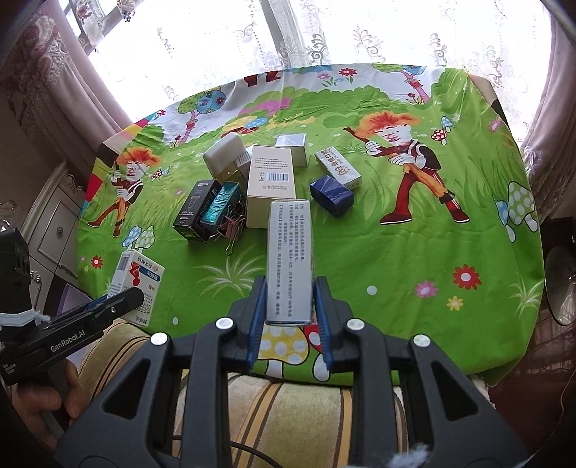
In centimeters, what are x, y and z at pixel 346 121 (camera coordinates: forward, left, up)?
(37.0, -10.2, 18.9)

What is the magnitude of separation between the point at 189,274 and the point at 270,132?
301 mm

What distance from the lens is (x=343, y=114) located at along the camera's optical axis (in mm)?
389

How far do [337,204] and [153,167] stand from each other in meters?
0.490

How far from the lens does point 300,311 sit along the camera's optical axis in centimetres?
10.5

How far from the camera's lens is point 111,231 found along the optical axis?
0.371 m

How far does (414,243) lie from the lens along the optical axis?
0.695 feet

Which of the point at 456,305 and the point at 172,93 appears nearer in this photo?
the point at 456,305

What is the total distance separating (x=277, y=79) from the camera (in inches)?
19.60

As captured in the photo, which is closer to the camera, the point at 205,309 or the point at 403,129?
the point at 205,309

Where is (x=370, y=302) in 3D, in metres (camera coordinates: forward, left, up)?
(0.192, -0.075, -0.075)

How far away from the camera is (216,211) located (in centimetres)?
26.8

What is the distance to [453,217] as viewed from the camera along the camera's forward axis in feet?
0.698

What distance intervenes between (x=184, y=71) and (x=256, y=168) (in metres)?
0.610

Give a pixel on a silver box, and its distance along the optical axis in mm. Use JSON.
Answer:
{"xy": [293, 147], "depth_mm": 297}

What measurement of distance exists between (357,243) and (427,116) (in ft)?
1.026

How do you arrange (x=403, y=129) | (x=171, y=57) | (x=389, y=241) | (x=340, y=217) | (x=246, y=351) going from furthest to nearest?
1. (x=171, y=57)
2. (x=403, y=129)
3. (x=340, y=217)
4. (x=389, y=241)
5. (x=246, y=351)

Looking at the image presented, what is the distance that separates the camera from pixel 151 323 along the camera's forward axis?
0.758ft

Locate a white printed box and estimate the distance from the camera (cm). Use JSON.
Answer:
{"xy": [338, 167], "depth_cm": 28.2}
